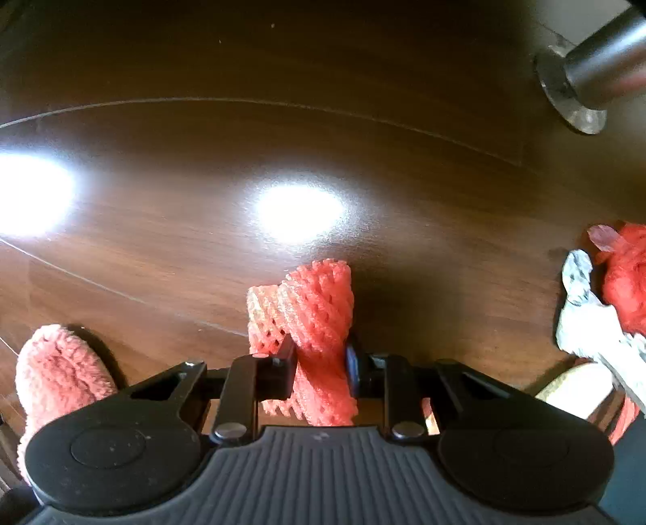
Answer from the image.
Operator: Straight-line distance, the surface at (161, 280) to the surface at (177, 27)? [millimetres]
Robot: 168 millimeters
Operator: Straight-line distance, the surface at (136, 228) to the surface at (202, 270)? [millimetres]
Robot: 52 millimeters
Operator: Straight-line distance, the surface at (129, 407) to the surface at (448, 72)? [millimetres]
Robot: 198 millimeters
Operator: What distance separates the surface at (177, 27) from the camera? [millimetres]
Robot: 135 millimeters
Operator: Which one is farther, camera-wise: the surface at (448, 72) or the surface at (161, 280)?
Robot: The surface at (161, 280)
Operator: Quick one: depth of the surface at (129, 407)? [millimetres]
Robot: 61 millimeters
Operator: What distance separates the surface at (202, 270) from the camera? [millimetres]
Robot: 163 millimeters
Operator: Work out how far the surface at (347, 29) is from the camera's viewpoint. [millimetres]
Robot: 131 millimeters
